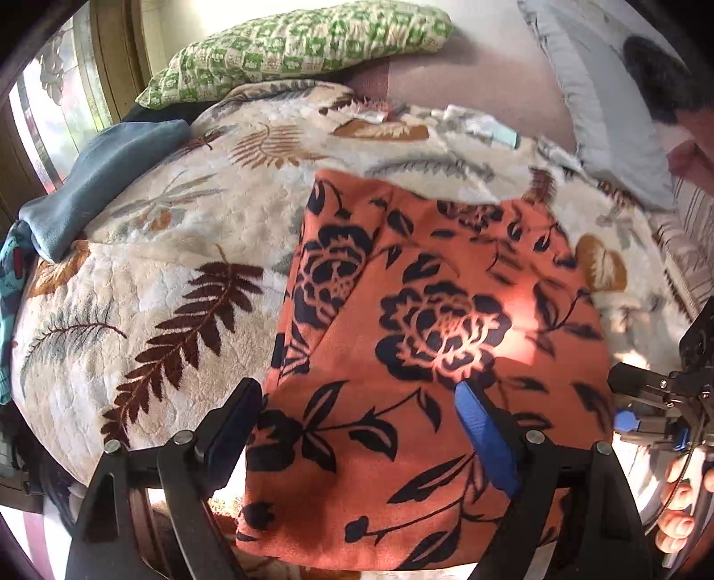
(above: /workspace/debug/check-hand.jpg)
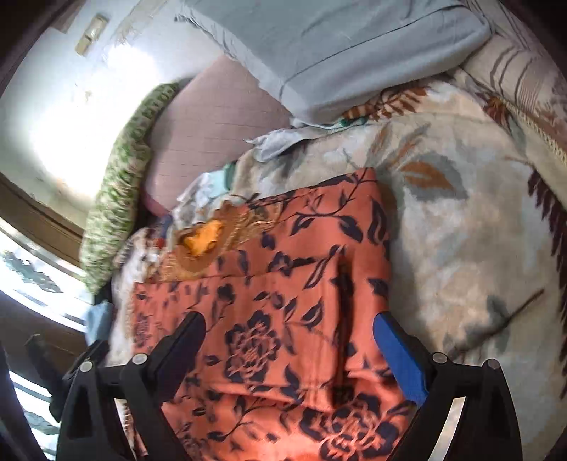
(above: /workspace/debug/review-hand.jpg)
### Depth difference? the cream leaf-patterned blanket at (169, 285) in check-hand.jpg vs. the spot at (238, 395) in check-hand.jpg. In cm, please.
9.5 centimetres farther.

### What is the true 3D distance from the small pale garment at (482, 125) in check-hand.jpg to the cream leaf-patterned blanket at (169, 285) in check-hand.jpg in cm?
About 55.6 centimetres apart.

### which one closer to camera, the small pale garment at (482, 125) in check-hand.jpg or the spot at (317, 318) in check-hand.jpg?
It's the spot at (317, 318) in check-hand.jpg.

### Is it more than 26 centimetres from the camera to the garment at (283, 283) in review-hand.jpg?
No.

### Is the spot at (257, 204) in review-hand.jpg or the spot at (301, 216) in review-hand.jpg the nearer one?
The spot at (301, 216) in review-hand.jpg.

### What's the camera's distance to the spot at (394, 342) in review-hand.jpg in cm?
8.2 centimetres from the camera.

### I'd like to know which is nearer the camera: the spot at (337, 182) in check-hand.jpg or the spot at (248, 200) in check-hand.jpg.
The closer one is the spot at (337, 182) in check-hand.jpg.

